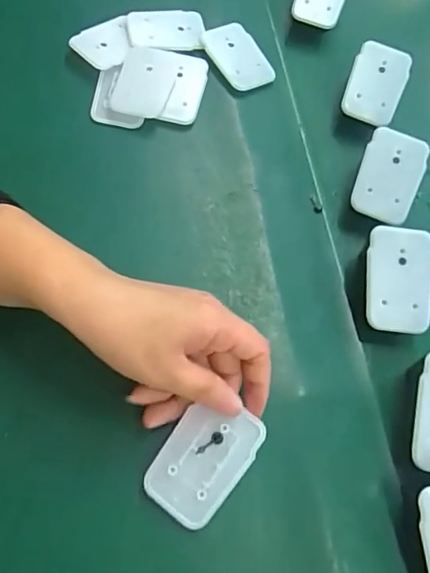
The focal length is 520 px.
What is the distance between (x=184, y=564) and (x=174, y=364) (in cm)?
11.5

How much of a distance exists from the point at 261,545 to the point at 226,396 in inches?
3.30

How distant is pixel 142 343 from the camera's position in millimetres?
276

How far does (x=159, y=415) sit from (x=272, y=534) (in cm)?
9.0

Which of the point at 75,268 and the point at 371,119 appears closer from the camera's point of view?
the point at 75,268

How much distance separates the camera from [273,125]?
1.329 feet

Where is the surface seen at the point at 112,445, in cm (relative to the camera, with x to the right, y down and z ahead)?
(-6.2, 9.4, 32.6)

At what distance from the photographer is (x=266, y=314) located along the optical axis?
1.187ft

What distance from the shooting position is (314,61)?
0.454 metres

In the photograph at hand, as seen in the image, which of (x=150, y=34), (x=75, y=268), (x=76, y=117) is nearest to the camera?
(x=75, y=268)

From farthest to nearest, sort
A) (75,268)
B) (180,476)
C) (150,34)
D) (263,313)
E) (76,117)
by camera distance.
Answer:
(76,117) > (150,34) > (263,313) > (180,476) > (75,268)

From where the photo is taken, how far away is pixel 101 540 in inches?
12.49

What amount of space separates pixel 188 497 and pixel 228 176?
0.714 ft

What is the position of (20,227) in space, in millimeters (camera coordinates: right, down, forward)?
(-112, -34, 290)

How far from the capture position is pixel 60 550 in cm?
31.5

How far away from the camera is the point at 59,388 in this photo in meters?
0.325

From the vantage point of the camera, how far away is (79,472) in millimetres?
325

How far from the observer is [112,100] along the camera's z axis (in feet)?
1.286

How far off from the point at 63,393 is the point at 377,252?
22.4 centimetres

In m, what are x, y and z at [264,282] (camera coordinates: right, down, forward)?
(0.034, -0.004, 0.368)

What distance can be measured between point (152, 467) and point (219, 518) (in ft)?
0.158

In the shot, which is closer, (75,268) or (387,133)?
(75,268)

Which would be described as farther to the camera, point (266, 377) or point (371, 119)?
point (371, 119)
